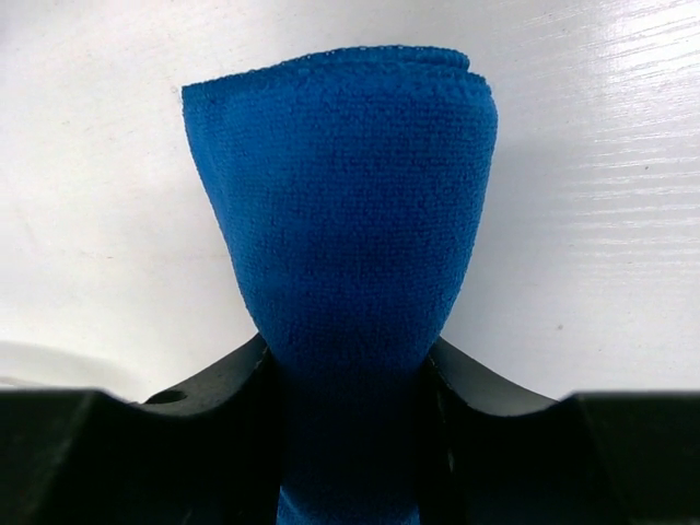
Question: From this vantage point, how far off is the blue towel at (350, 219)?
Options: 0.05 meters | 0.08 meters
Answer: 0.08 meters

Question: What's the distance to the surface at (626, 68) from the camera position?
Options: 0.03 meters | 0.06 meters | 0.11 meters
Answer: 0.11 meters

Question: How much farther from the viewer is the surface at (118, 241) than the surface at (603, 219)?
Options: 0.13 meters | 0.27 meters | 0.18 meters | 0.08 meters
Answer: 0.08 meters

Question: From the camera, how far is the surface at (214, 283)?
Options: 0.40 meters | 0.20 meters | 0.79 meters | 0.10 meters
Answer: 0.20 meters

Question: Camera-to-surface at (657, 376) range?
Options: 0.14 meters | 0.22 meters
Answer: 0.14 meters

